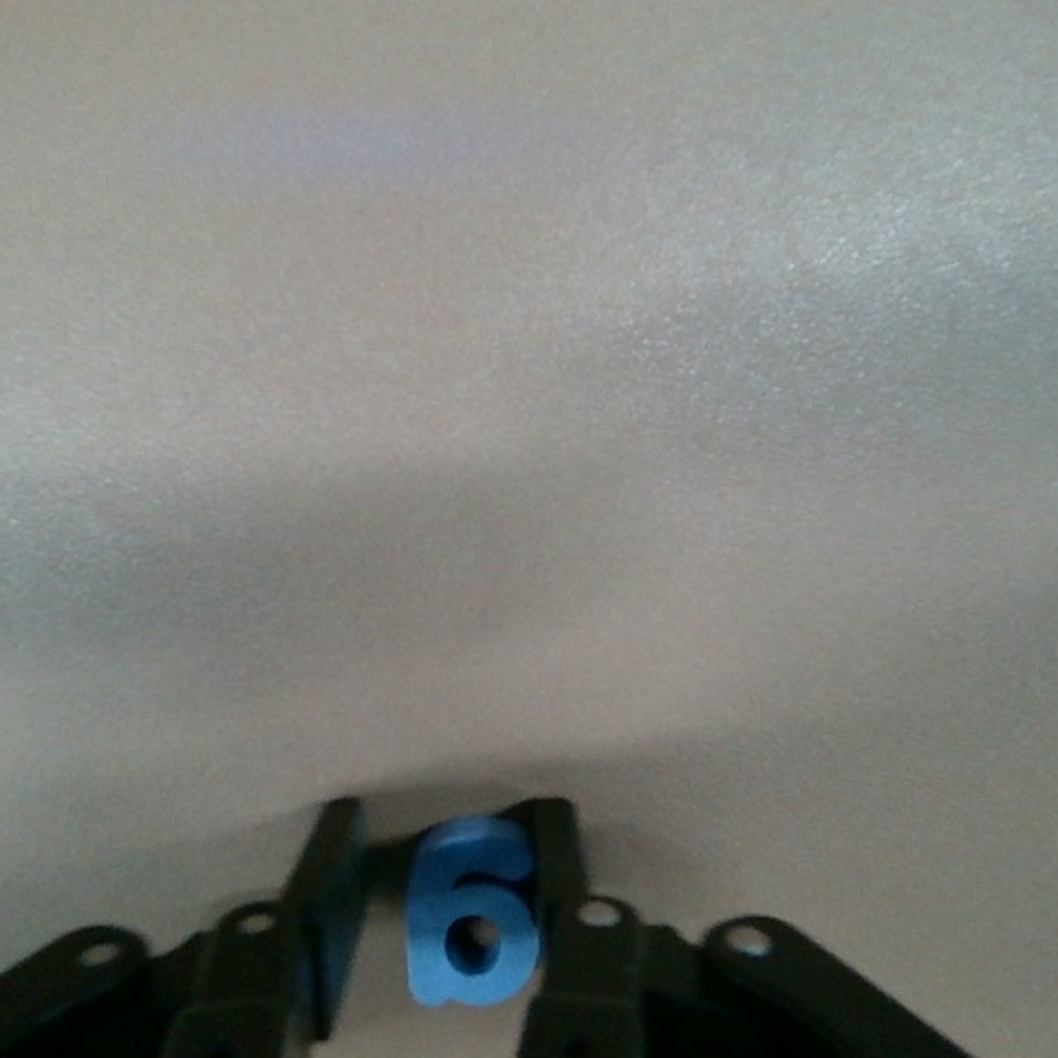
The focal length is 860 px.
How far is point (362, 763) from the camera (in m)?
0.156
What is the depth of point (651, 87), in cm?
14.1
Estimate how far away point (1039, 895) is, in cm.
15.8
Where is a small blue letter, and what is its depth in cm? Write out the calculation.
Position in the image: (470, 907)
Endpoints: (467, 818), (476, 1006)
Apparent span = sqrt((476 - 467)^2 + (1006 - 818)^2) = 188 px
Actual span: about 3.4 cm
Depth = focal length * actual span / apparent span = 860 * 3.4 / 188 = 15.6 cm
